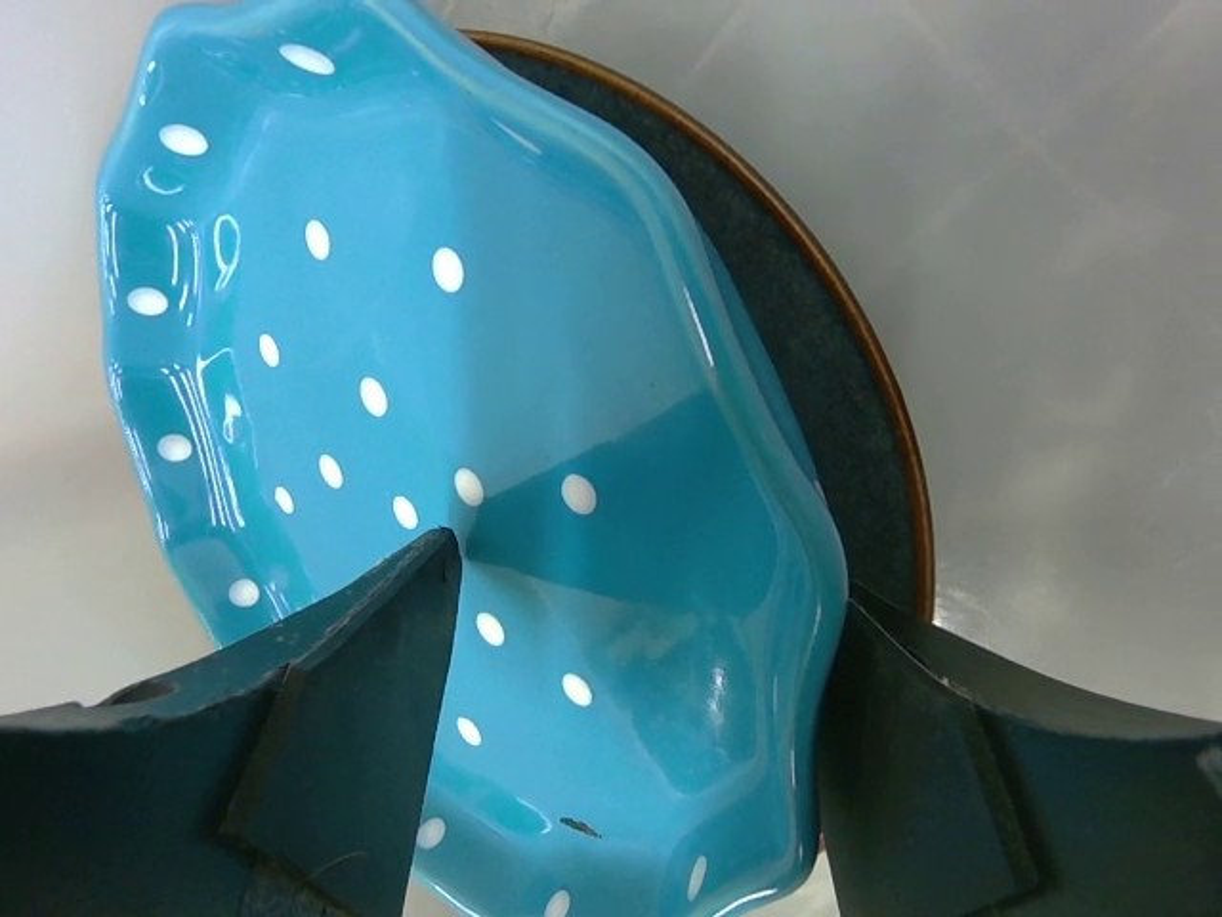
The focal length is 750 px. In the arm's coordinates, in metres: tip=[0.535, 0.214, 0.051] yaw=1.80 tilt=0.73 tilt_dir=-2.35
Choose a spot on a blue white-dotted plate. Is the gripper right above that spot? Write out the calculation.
Blue white-dotted plate: at (409, 297)
Spot straight below the gripper: (609, 564)
Offset right in the image ≈ -0.037 m
Offset up in the image ≈ 0.052 m
Image right, in the arm's axes = (cos(yaw), sin(yaw)) = (cos(1.80), sin(1.80)) = (-0.227, 0.974)
Image up, in the arm's axes = (-sin(yaw), cos(yaw)) = (-0.974, -0.227)
Move = offset right · image right + offset up · image up = -0.037 · (-0.227, 0.974) + 0.052 · (-0.974, -0.227) = (-0.042, -0.048) m
Goal = tip + move = (0.535, 0.214) + (-0.042, -0.048) = (0.493, 0.166) m
Length of the move = √((-0.042)² + (-0.048)²) = 0.064 m
Lined up (within 0.02 m)? 0.064 ≥ 0.02, so no
